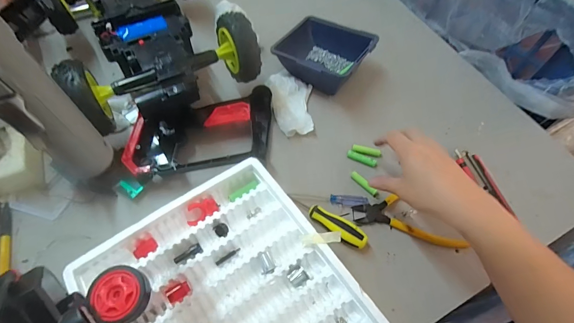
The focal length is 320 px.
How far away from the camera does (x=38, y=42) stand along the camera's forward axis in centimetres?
57.6

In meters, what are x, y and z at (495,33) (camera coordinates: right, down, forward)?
(0.356, -0.219, 0.548)

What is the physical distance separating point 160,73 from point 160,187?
155 mm

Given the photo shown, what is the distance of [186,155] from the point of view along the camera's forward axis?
46.9 centimetres

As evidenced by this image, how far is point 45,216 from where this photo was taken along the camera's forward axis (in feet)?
1.37

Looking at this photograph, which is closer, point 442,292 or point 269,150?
point 442,292

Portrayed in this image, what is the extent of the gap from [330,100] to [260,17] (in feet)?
1.22

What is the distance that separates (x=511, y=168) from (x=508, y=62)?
21.7 centimetres

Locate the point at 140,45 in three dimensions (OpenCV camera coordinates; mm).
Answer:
(-204, -162, 447)

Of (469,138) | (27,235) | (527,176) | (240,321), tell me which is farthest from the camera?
(469,138)

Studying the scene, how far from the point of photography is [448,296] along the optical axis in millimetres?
391

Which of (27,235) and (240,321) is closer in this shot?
(240,321)

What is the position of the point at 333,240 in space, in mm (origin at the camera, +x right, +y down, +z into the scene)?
(54, 91, 372)

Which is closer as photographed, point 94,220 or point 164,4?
point 94,220

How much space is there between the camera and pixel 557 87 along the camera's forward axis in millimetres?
500

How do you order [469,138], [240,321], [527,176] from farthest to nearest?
[469,138], [527,176], [240,321]

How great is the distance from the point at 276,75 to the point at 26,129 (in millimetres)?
396

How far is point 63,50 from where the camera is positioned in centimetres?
56.5

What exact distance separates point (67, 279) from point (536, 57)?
2.411 ft

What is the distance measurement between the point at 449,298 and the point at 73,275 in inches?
17.05

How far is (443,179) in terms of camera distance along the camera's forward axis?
1.065 ft

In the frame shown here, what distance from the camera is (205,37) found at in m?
0.59

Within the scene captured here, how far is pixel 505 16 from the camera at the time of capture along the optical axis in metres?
0.52
